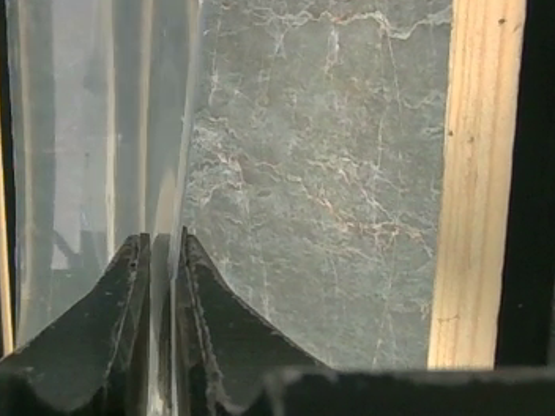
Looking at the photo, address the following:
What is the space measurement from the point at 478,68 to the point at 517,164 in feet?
0.07

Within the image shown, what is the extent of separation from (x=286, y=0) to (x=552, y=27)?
79 millimetres

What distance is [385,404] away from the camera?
0.04m

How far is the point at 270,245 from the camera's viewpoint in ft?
0.72

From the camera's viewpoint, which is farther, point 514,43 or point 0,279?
point 0,279

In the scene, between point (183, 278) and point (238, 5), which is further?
point (238, 5)

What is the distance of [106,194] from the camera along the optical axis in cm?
29.9

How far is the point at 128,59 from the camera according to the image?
0.881 ft

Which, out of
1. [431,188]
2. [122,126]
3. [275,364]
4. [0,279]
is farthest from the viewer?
[0,279]

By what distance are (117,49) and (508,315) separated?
19.1 centimetres

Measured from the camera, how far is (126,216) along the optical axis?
0.947 feet

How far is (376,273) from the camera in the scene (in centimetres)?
18.9

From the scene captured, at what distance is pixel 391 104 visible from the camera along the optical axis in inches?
6.95

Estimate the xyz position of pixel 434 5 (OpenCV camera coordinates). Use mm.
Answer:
(36, -47, 163)

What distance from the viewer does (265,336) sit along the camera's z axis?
0.09 m

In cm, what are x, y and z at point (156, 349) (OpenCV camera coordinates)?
(-1.8, 2.0, 9.8)

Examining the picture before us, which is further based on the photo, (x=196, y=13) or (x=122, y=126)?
(x=122, y=126)

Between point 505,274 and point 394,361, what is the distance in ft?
0.16

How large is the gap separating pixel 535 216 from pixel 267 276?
9.3cm

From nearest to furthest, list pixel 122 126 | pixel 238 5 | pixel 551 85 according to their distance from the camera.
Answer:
pixel 551 85 < pixel 238 5 < pixel 122 126

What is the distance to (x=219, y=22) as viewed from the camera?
0.727ft

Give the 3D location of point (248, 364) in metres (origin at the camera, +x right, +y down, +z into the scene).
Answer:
(-0.004, 0.018, 0.079)
